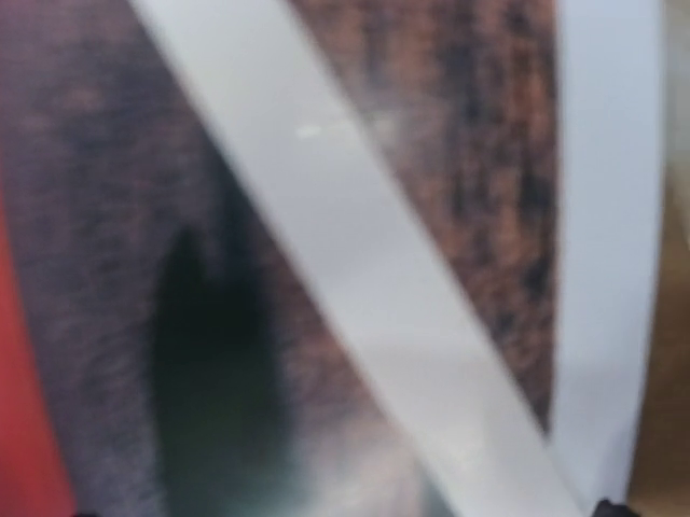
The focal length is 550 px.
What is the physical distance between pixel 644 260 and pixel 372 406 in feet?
0.197

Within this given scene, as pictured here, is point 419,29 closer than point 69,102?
Yes

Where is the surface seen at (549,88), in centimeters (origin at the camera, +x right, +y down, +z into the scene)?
(3.5, -2.8, 8.6)

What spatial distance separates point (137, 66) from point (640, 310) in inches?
4.30

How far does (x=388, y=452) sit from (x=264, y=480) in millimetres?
33

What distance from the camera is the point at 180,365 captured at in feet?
0.405

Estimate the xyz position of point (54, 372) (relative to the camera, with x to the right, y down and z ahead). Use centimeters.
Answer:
(-7.8, 3.1, 13.9)

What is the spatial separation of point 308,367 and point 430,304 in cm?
3.0

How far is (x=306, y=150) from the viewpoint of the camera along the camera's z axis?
3.97 inches

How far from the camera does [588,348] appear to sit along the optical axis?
3.79 inches

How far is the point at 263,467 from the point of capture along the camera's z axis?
124 millimetres

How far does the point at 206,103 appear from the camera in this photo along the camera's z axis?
104mm

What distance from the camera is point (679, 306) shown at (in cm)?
8.8

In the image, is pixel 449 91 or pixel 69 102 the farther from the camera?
pixel 69 102

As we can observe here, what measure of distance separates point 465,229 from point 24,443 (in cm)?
14.7

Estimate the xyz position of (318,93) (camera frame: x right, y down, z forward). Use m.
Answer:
(-0.004, -0.030, 0.097)

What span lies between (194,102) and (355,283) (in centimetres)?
4.8

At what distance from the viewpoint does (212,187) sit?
0.109 meters

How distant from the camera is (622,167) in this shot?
86 millimetres

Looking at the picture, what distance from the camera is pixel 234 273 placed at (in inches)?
4.42
